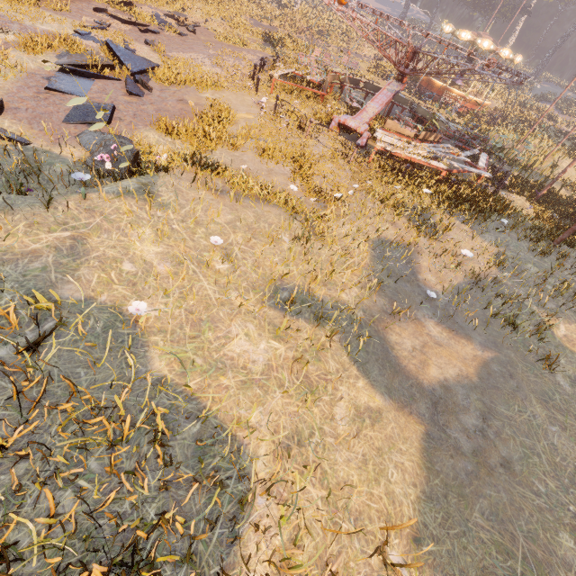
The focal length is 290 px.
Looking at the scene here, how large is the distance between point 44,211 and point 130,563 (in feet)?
14.8

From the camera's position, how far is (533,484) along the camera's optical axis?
392cm

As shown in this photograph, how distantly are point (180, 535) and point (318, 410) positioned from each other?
187 centimetres

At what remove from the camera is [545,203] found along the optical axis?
51.7ft

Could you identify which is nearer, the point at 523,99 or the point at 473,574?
the point at 473,574

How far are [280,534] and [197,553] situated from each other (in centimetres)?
72

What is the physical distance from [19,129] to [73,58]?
5.83 meters

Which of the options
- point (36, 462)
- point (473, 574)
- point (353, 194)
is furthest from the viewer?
point (353, 194)

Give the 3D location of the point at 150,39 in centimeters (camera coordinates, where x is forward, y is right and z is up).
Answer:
(1501, -715, 1297)

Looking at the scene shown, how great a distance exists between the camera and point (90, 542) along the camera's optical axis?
7.57 ft

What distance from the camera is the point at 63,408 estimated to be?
2570mm

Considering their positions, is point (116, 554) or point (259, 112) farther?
point (259, 112)

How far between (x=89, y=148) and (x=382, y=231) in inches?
304

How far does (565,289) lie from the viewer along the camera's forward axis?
24.5ft

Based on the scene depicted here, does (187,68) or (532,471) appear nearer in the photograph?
(532,471)

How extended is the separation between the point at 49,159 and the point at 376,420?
8643 mm

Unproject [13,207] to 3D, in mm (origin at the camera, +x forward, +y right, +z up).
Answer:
(4152, -3964, 1161)

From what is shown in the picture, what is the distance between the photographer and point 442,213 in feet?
30.7

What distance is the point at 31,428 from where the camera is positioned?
2.49 metres

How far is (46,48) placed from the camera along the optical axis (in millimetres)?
10227

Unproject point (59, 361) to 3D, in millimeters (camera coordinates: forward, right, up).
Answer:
(3062, -2426, -780)

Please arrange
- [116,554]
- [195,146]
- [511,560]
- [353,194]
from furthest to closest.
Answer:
[353,194], [195,146], [511,560], [116,554]

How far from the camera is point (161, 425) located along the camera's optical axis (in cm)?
284
